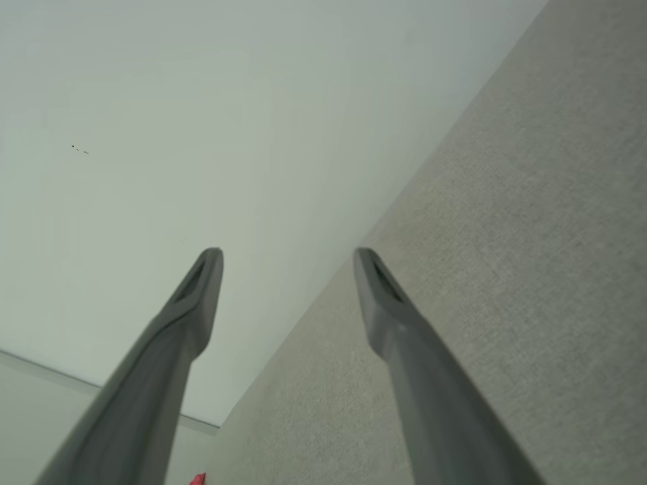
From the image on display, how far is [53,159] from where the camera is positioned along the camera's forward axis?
0.593 m

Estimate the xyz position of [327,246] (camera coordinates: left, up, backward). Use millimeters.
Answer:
(-6, -9, -710)

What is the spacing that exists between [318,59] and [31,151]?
1.950ft

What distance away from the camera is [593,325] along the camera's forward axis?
174 millimetres

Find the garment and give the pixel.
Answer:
(197, 479)

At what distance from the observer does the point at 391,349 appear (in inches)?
3.16

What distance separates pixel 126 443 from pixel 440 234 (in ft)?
0.978

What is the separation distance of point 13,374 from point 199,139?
96.2 centimetres

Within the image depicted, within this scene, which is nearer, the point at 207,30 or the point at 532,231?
the point at 532,231

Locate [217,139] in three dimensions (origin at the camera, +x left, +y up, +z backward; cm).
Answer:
(19.6, 19.1, -58.5)

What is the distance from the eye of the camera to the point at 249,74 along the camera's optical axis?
534mm

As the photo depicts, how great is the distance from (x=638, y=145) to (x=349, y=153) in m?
0.446

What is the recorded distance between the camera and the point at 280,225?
2.230 feet

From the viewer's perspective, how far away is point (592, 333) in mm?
173

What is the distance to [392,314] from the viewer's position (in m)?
0.082

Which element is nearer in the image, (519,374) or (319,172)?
(519,374)

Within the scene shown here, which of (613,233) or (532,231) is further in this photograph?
(532,231)

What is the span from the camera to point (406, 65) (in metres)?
0.538
